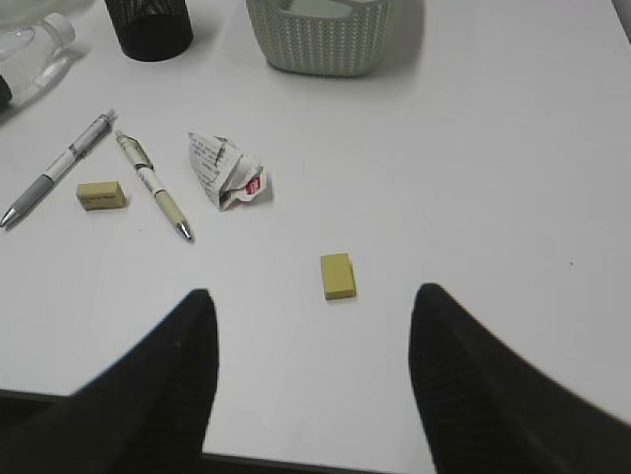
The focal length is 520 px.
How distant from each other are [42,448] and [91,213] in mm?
398

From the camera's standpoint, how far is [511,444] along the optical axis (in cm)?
6.8

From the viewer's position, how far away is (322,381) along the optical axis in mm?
344

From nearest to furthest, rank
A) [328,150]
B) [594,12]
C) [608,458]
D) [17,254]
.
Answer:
1. [608,458]
2. [17,254]
3. [328,150]
4. [594,12]

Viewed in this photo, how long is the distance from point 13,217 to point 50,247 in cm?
4.5

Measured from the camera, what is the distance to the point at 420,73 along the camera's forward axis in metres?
0.525

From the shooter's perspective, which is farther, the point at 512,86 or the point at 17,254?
the point at 512,86

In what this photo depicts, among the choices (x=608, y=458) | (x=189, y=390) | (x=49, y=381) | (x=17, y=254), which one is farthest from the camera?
(x=17, y=254)

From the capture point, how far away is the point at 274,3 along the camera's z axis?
46.6 centimetres

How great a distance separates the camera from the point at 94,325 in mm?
373

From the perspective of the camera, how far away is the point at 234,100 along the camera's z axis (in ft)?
1.674

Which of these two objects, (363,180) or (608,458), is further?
(363,180)

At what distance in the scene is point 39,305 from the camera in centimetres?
38.4

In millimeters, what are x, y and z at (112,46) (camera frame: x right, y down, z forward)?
(-218, -205, 565)

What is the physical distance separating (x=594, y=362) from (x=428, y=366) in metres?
0.293

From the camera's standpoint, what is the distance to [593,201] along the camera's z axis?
0.423 metres

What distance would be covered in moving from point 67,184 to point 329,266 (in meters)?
0.241

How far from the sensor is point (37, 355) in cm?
36.1

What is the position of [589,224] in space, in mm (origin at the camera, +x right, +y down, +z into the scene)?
(214, -10, 410)

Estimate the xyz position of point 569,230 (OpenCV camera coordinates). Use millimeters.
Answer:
(197, -5, 408)

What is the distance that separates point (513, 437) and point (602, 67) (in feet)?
1.827

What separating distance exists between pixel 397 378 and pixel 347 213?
13.9 centimetres
